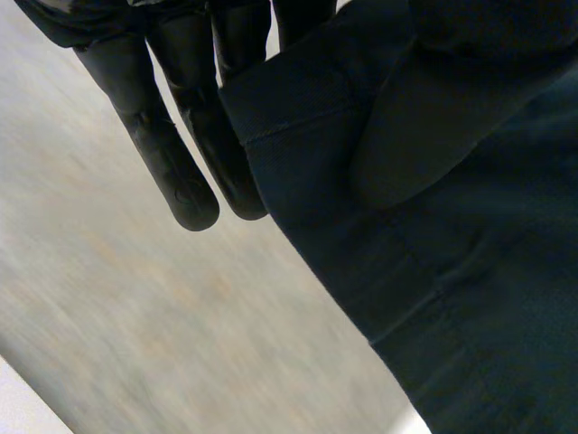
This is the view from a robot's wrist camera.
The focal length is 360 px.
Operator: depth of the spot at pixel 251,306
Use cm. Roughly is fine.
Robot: 63 centimeters
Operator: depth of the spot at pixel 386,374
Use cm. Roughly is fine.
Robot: 63 centimeters
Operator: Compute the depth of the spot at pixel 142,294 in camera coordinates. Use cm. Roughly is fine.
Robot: 61 centimeters
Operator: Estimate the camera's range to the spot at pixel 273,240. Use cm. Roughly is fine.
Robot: 65 centimeters
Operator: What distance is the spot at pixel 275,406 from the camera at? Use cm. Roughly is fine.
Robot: 61 centimeters
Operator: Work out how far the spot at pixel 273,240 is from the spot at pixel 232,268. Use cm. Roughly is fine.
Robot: 9 centimeters
